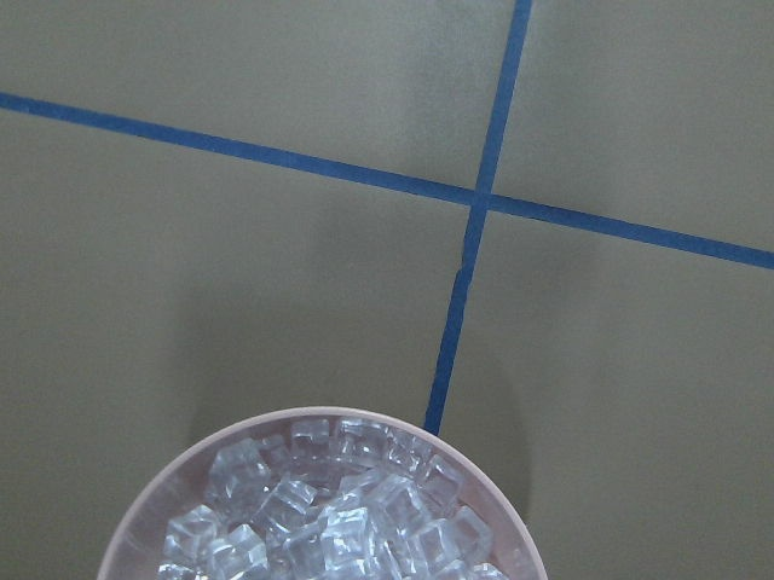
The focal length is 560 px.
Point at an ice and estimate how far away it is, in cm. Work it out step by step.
Location: (191, 531)
Edge pixels: (169, 520), (207, 547)
Size in the image = sqrt((207 - 169)^2 + (547 - 520)^2) = 47 px
True size ≈ 2.3 cm
Depth = focal length * true size / size in the image = 560 * 2.3 / 47 = 27.4 cm
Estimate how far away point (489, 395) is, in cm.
33.6
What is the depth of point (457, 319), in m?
0.34
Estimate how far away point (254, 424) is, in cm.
24.2
